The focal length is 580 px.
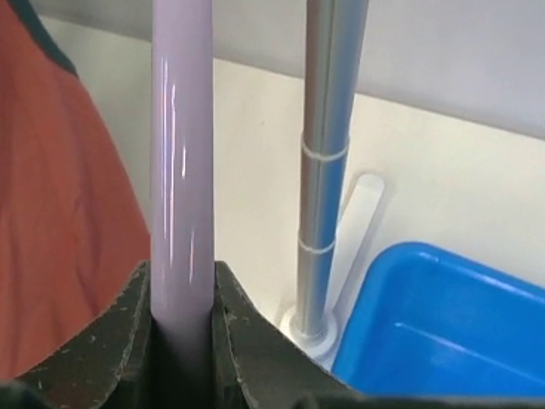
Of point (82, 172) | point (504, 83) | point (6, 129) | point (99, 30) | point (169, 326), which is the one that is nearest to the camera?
point (169, 326)

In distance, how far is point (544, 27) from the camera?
0.573 metres

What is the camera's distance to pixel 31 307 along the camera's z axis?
20.11 inches

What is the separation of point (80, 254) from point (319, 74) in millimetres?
365

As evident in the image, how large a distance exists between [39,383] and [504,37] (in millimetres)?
613

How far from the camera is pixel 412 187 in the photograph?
0.669 meters

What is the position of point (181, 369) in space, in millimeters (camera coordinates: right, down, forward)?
(-16, 29, 102)

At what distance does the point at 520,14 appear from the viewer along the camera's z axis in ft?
1.857

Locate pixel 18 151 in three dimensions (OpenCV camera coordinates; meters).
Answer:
(-0.210, -0.043, 0.457)

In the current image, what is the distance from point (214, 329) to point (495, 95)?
0.641 m

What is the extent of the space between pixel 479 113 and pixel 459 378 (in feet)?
1.002

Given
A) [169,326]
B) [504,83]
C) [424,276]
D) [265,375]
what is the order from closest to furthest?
[265,375], [169,326], [424,276], [504,83]

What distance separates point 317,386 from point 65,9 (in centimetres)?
77.4

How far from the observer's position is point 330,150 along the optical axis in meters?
0.259

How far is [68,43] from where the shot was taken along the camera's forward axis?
738 millimetres

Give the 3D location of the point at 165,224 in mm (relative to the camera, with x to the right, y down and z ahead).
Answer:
(-20, 4, 104)

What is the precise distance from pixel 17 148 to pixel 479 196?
48.5cm

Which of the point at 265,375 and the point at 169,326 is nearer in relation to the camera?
the point at 265,375

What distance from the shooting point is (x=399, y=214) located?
2.145 ft

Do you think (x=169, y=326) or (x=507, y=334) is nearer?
(x=169, y=326)

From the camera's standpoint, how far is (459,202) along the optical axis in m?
0.663

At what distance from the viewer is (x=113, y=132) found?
685 mm

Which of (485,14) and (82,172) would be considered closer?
(82,172)
